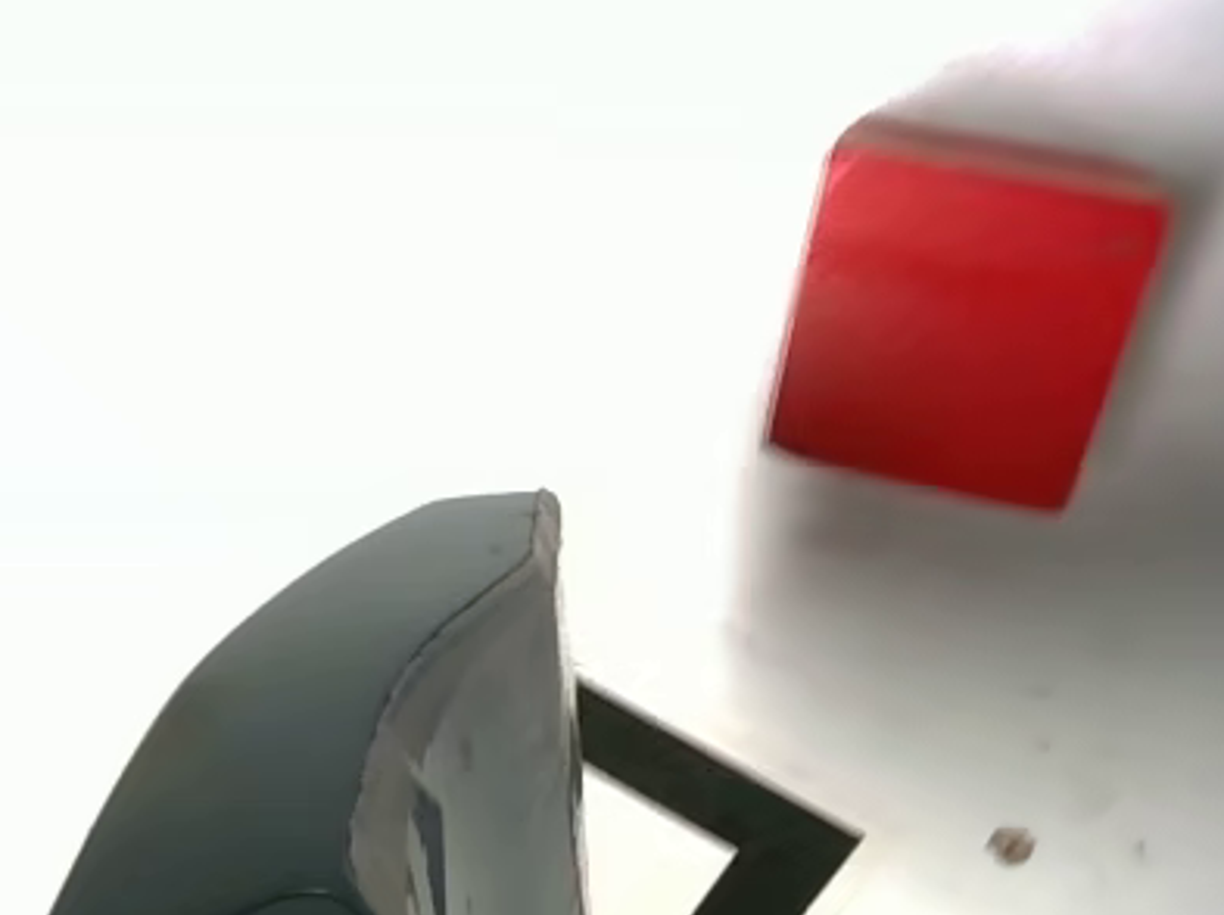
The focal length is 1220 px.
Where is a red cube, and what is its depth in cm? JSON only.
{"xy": [970, 315], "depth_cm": 15.0}
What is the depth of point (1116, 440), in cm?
18.9
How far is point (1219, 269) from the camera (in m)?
0.174
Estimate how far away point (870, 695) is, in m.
0.220
